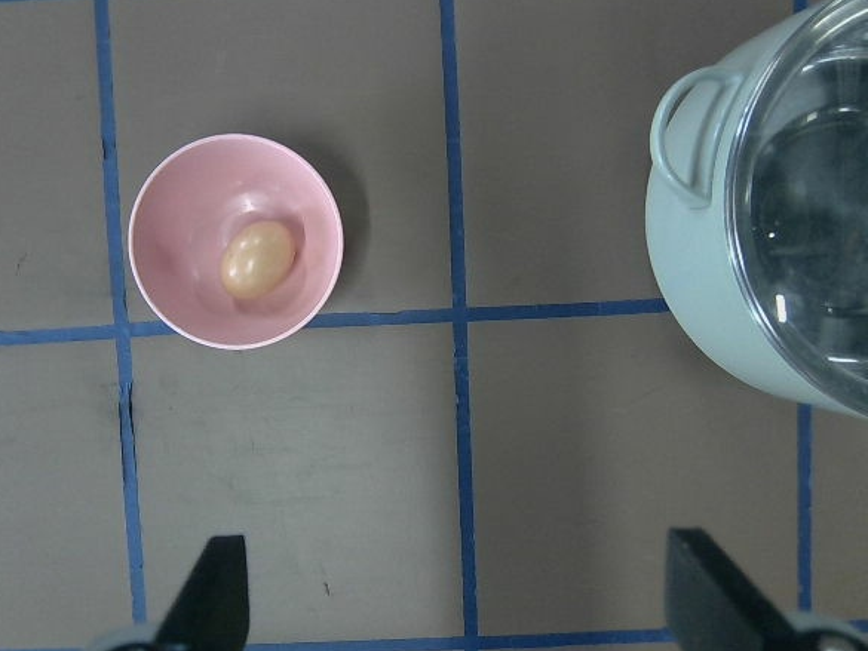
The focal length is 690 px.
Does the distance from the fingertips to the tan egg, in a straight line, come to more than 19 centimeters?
Yes.

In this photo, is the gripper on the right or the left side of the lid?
Left.

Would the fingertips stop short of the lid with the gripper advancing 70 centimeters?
No.

